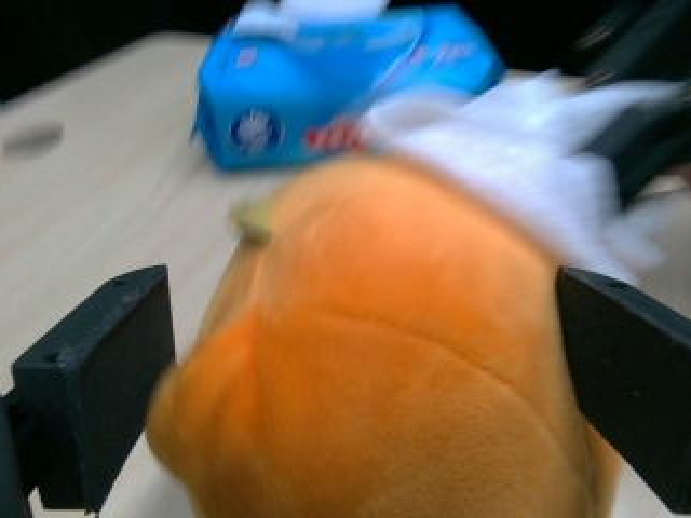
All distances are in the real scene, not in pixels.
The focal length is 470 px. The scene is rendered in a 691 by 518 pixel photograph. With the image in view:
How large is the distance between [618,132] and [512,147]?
27 millimetres

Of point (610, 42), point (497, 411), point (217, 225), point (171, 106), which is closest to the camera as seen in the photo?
point (497, 411)

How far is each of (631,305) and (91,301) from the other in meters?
0.089

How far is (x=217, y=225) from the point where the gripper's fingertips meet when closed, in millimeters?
188

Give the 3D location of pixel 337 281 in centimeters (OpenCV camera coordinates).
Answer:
(-0.2, 0.5, 9.7)

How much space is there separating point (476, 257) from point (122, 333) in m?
0.063

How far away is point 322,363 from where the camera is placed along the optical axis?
0.092 metres

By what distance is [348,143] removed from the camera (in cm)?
30.7

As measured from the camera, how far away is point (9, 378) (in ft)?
0.672

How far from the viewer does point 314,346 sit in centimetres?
9.4

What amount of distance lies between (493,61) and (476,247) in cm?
25.7

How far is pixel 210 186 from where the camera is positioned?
0.313 m

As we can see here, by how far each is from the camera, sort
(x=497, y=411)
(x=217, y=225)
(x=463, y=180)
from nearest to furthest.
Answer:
(x=497, y=411), (x=463, y=180), (x=217, y=225)

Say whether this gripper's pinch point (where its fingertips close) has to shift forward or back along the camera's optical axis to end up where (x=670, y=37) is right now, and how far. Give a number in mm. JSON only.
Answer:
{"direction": "forward", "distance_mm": 25}

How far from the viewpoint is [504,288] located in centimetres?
8.4

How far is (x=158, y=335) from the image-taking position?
0.090 m

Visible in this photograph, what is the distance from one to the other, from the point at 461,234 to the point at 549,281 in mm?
20

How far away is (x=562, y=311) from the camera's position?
0.089m

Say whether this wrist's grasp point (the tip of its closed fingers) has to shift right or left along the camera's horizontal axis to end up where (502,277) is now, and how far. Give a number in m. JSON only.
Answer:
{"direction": "right", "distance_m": 0.025}

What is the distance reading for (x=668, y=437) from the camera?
0.230 feet

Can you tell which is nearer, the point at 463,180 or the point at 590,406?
the point at 590,406

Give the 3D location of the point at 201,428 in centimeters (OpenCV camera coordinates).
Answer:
(-2.5, 3.0, 8.1)

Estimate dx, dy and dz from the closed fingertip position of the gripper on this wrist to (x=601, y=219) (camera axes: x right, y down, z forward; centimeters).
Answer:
(6.0, -1.7, 0.4)

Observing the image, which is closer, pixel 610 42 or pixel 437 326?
pixel 437 326

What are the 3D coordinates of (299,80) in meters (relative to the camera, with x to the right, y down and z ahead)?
(-0.029, -0.110, 0.287)

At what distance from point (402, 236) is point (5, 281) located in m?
0.255
